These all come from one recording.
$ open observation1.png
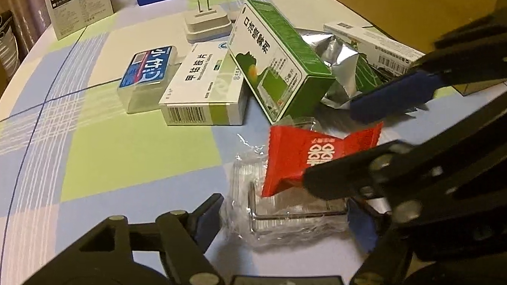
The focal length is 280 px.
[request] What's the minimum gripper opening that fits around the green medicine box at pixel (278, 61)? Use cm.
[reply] About 5.9 cm
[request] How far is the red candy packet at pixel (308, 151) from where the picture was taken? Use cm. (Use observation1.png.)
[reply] About 14.5 cm
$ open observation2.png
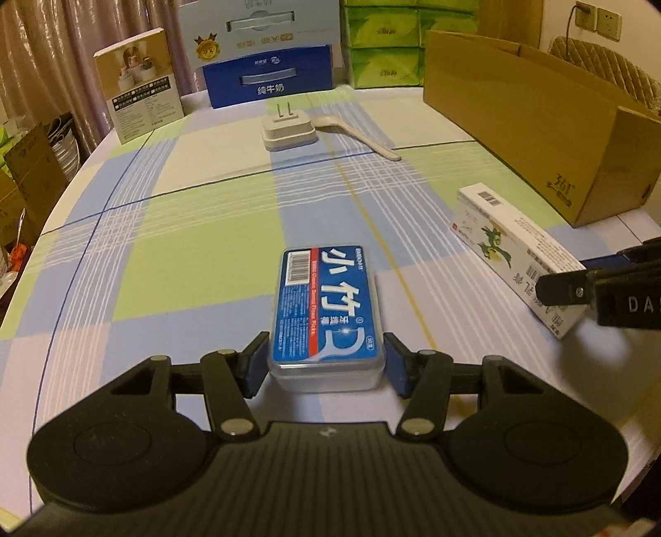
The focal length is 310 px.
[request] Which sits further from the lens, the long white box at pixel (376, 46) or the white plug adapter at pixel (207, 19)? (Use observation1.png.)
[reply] The white plug adapter
